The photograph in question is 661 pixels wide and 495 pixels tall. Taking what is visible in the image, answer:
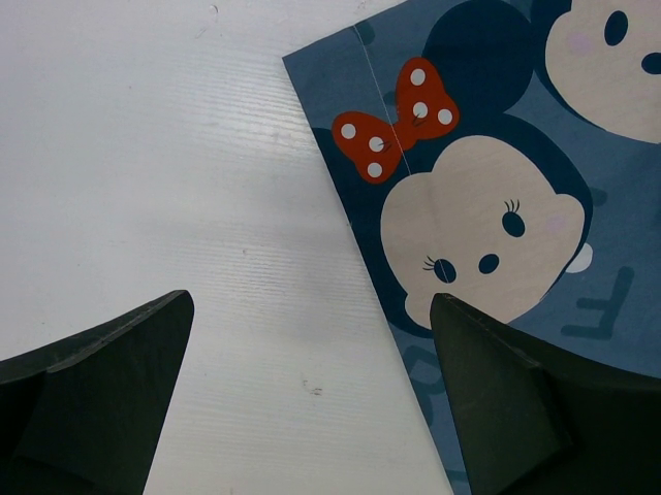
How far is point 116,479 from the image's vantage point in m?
0.097

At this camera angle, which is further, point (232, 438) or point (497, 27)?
point (232, 438)

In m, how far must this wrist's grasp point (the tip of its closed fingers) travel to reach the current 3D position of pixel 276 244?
0.133

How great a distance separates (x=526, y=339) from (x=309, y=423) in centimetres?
24.8

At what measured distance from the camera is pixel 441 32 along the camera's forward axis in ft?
0.799

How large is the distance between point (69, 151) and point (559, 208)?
0.328m

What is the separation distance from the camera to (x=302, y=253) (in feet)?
0.914

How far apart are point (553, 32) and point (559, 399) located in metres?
0.256

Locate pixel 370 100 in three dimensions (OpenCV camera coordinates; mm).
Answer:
(28, -96, 253)

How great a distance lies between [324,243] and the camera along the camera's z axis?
0.908 feet

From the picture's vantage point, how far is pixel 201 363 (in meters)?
0.300

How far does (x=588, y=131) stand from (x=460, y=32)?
0.340 ft

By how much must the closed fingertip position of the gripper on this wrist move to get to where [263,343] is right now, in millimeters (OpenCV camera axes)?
(-40, 49, 146)

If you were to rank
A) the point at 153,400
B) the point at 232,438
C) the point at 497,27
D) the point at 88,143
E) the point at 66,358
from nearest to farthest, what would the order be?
1. the point at 66,358
2. the point at 153,400
3. the point at 497,27
4. the point at 88,143
5. the point at 232,438

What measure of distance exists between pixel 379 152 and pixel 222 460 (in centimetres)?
26.6

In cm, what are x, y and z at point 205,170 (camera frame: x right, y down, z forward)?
(-8.0, -5.5, 26.7)

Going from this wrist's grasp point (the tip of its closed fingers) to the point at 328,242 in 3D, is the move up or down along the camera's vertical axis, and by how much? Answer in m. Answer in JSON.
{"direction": "up", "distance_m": 0.024}

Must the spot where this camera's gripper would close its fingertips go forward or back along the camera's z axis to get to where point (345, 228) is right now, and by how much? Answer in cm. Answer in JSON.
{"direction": "forward", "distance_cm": 12.5}

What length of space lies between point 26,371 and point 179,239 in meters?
0.211

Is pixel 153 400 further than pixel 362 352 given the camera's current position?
No

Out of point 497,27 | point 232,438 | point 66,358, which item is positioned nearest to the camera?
point 66,358

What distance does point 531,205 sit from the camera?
26.7cm

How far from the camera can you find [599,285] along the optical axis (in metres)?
0.278

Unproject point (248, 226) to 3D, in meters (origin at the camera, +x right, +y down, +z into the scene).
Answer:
(-0.053, -0.019, 0.275)

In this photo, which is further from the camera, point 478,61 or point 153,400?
point 478,61

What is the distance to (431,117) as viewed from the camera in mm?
255

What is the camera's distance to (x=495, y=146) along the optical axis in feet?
0.849
